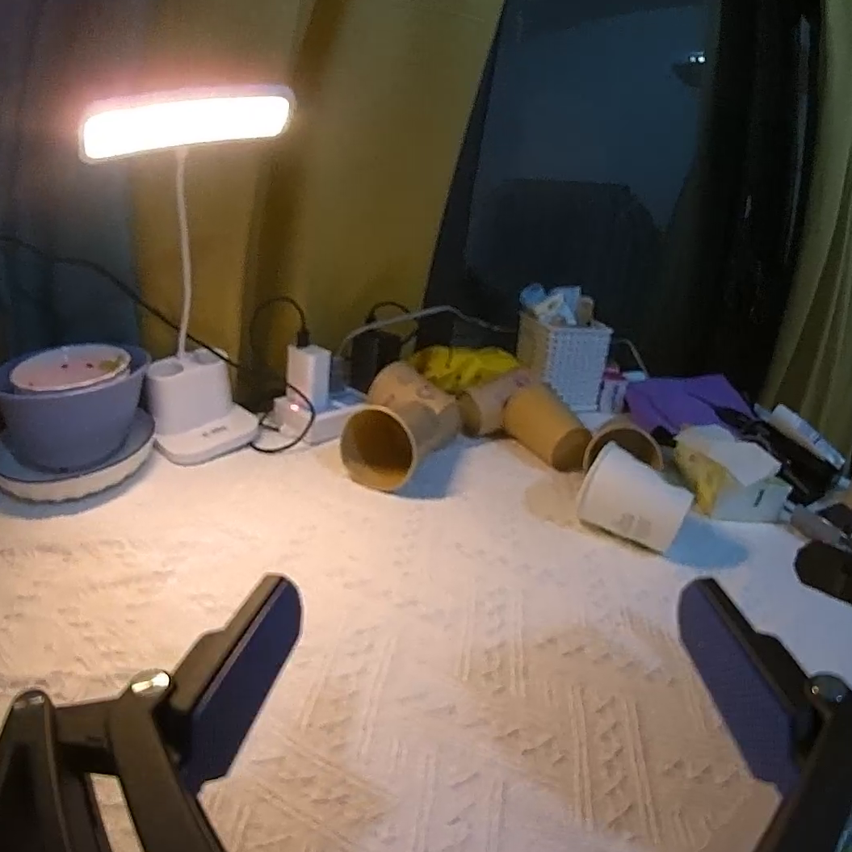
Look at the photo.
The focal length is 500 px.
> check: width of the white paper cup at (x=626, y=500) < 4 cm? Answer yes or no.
No
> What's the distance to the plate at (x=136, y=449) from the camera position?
About 34.5 cm
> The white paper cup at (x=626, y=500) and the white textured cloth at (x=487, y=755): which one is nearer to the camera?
The white textured cloth
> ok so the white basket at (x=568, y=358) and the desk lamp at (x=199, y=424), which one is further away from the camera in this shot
The white basket
